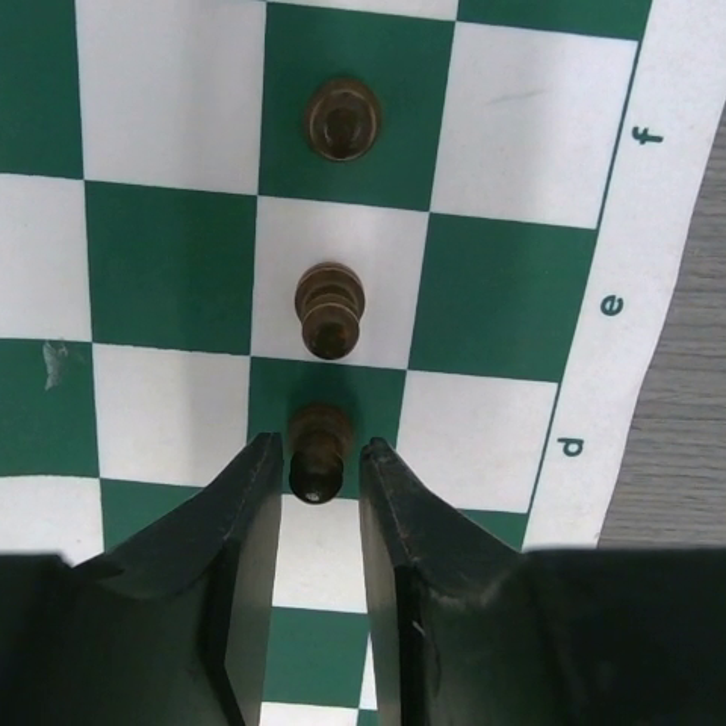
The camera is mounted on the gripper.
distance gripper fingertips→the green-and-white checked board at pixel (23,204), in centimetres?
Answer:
Looks like 8.3 cm.
